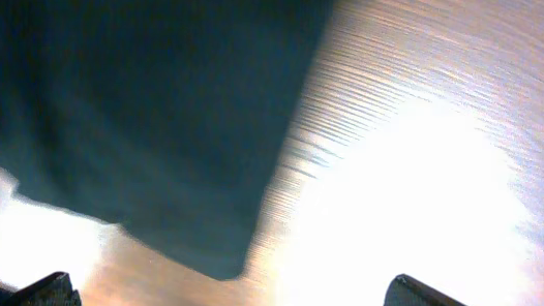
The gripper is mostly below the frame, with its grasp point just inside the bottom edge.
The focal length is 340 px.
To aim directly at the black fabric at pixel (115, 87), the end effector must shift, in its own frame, up.
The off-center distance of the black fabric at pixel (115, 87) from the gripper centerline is 65 millimetres left.
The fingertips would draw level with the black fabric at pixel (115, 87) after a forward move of 116 millimetres.
